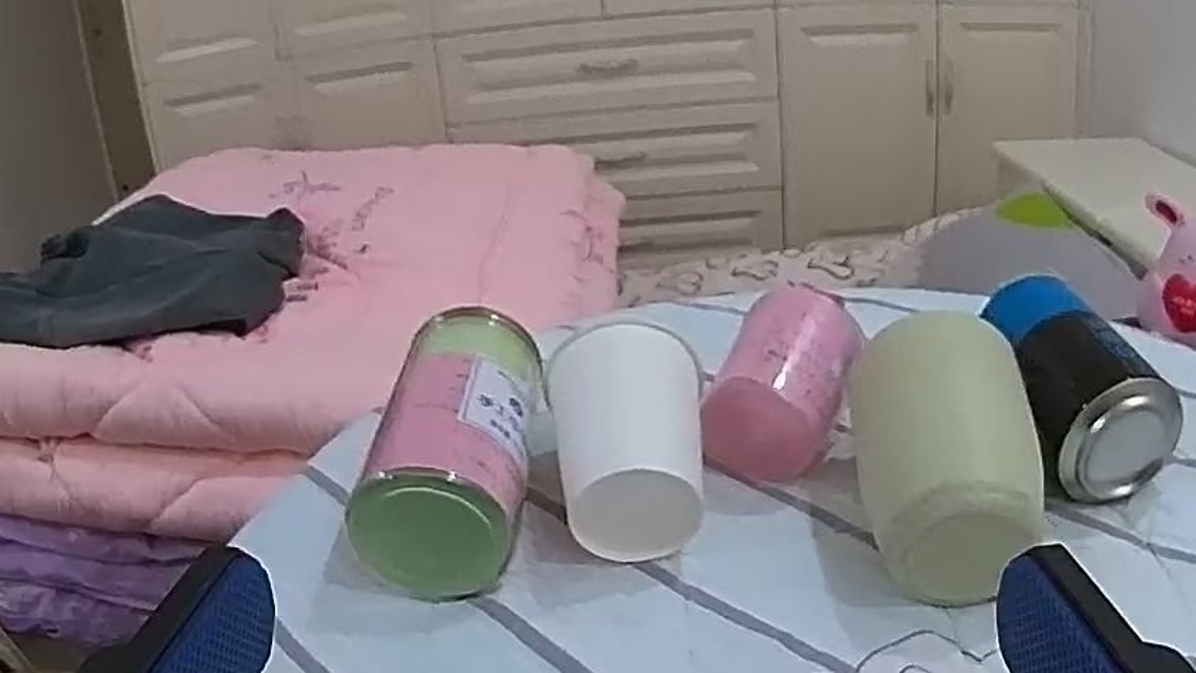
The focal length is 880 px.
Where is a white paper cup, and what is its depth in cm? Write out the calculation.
Position in the image: (620, 387)
Edges: (621, 321), (629, 562)
Size in pixels = sqrt((629 - 621)^2 + (562 - 321)^2) = 241 px
Physical size ≈ 10.3 cm
Distance from the camera = focal length * physical size / size in pixels = 880 * 10.3 / 241 = 37.6 cm
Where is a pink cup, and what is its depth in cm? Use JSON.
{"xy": [771, 407], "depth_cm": 36.6}
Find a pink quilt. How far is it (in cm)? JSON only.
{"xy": [177, 432], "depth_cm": 83.8}
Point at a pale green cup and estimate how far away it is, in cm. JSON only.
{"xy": [945, 432], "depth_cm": 30.2}
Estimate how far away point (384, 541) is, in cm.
31.7
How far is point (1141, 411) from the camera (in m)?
0.319
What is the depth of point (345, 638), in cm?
30.8
